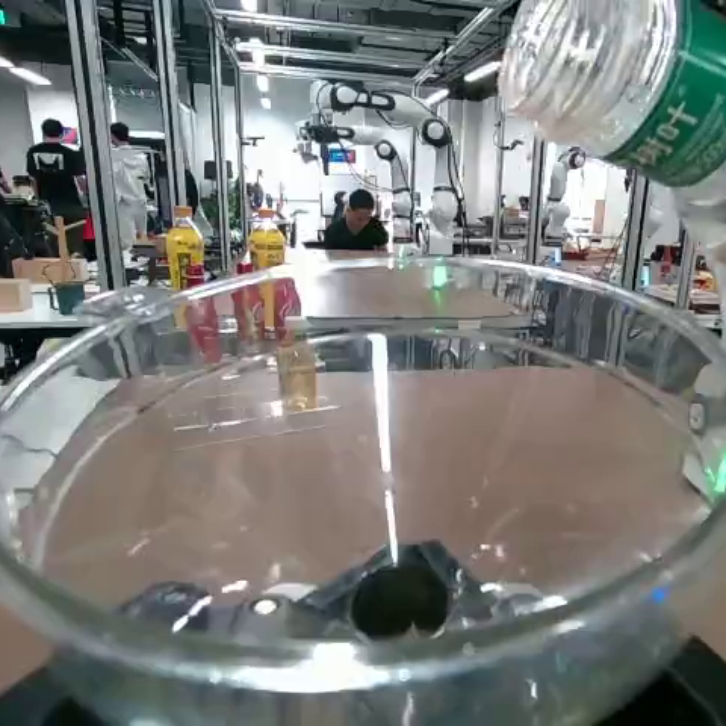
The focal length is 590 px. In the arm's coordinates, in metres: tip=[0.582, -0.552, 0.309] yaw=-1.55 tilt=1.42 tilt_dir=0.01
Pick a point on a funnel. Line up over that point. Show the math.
Funnel: pixel (372, 456)
Going straight down, the gripper lands at: (417, 561)
Offset right in the image: about -0.013 m
Offset up in the image: about 0.010 m
Image right, in the arm's axes = (cos(yaw), sin(yaw)) = (cos(-1.55), sin(-1.55)) = (0.021, -1.000)
Image up, in the arm's axes = (-sin(yaw), cos(yaw)) = (1.000, 0.021)
Move = offset right * image right + offset up * image up = -0.013 * (0.021, -1.000) + 0.010 * (1.000, 0.021) = (0.010, 0.013) m
Target = tip + move = (0.582, -0.552) + (0.010, 0.013) = (0.592, -0.539) m
Distance to move = sqrt(0.010^2 + 0.013^2) = 0.016 m
Already lined up (within 0.02 m)? 0.016 < 0.02, so yes
